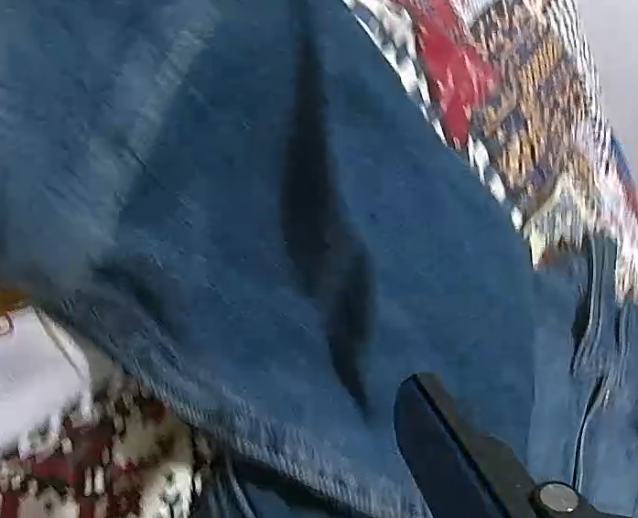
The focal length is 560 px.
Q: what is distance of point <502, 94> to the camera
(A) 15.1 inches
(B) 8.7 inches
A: A
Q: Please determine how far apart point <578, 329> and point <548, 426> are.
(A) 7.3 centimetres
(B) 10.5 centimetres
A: A
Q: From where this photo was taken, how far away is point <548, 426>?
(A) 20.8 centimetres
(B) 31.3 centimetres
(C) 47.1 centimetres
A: B
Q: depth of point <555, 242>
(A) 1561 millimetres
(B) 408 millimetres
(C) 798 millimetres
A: B
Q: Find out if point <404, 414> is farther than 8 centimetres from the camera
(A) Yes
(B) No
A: A
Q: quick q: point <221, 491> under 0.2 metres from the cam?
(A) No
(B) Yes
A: B
